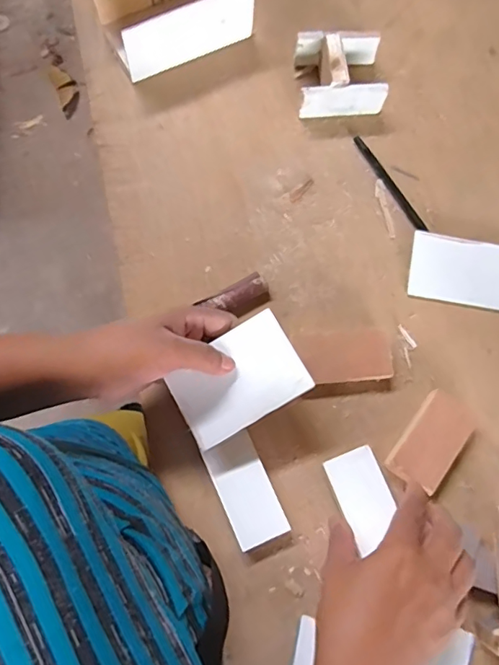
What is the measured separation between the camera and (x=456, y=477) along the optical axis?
1.455ft

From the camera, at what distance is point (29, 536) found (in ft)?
0.742

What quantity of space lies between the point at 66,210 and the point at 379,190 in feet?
3.395

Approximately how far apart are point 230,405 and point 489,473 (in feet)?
0.791

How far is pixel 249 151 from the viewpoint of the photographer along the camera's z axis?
521mm

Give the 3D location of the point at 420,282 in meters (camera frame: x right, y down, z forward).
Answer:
(0.164, -0.048, 0.485)

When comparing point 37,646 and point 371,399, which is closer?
point 37,646

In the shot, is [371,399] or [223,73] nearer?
[371,399]

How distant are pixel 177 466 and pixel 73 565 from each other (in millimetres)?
199

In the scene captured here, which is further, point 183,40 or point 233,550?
point 183,40

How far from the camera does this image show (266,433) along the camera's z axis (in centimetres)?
44.6

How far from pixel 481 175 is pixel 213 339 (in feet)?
1.117

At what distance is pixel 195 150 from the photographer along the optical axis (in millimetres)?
518

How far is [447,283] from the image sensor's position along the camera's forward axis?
1.594 feet

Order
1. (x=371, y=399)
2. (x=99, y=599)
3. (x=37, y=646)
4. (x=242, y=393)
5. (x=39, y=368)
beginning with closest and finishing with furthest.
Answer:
1. (x=37, y=646)
2. (x=99, y=599)
3. (x=39, y=368)
4. (x=242, y=393)
5. (x=371, y=399)

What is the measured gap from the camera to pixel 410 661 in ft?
1.035

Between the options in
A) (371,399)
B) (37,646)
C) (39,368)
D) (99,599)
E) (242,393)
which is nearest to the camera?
(37,646)

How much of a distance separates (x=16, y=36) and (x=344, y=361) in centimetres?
155.1

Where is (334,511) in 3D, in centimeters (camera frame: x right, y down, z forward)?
(7.3, 15.2, 43.0)

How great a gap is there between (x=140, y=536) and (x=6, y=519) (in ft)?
0.406

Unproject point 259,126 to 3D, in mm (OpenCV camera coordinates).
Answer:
(11, -215, 527)

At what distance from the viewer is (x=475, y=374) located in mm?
468

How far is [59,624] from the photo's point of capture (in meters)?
0.214
